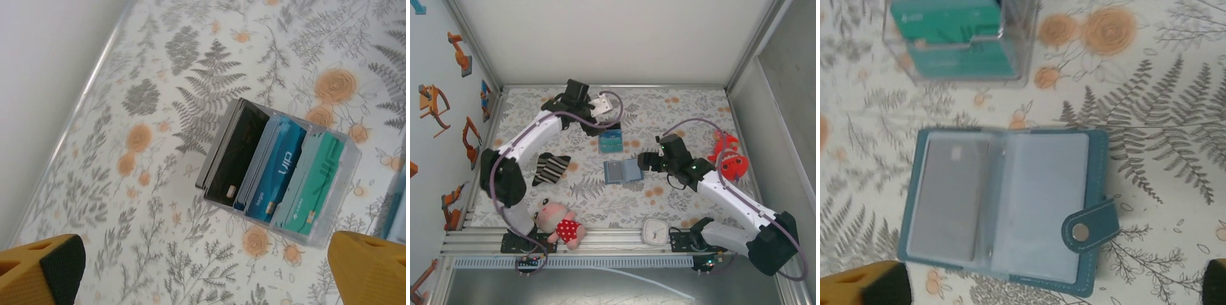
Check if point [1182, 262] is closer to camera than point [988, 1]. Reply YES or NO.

YES.

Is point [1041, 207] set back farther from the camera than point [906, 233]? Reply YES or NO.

NO.

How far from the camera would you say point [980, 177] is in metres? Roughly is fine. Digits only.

0.26

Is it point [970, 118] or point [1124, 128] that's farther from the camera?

point [970, 118]

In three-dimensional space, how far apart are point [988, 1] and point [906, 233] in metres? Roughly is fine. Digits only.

0.18

